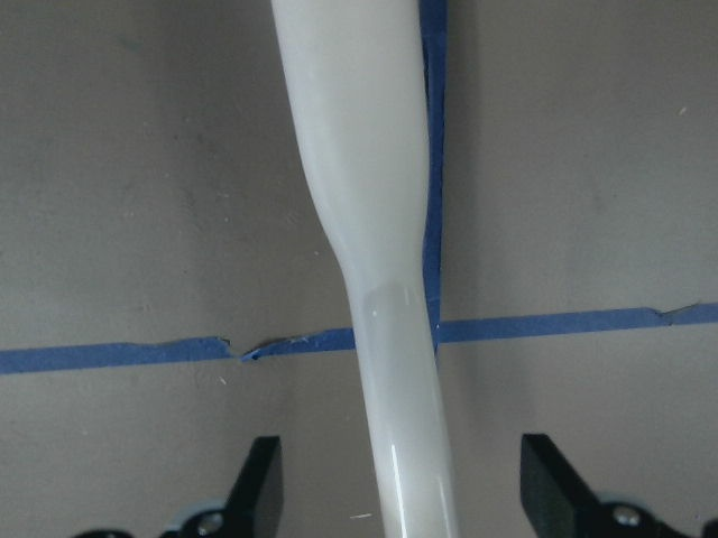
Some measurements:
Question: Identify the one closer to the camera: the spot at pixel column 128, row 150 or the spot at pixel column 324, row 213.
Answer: The spot at pixel column 324, row 213

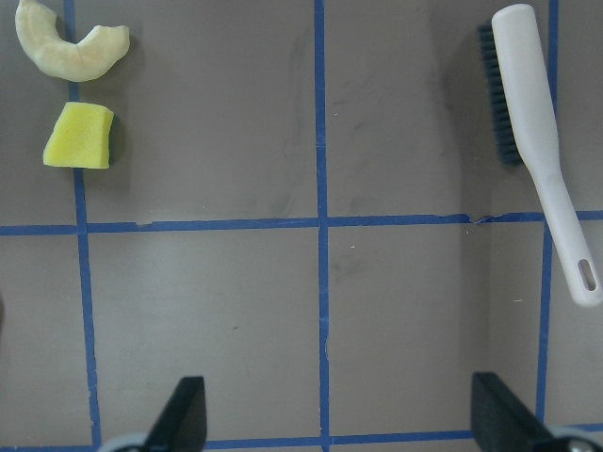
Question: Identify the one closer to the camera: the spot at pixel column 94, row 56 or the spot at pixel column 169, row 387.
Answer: The spot at pixel column 94, row 56

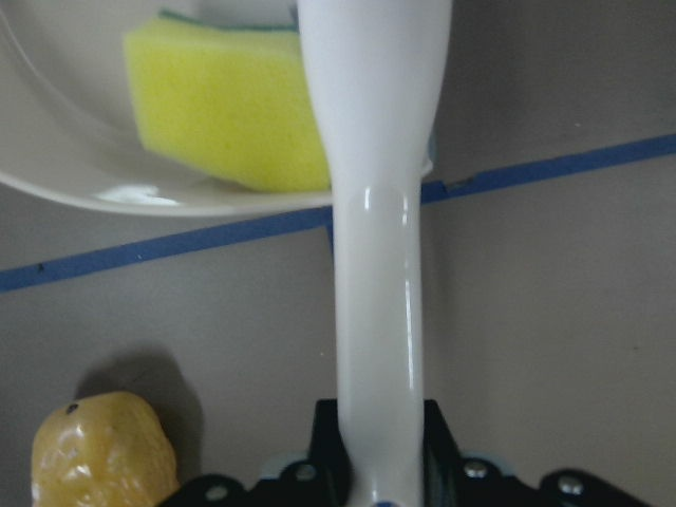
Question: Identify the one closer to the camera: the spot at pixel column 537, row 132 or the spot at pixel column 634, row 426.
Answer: The spot at pixel column 537, row 132

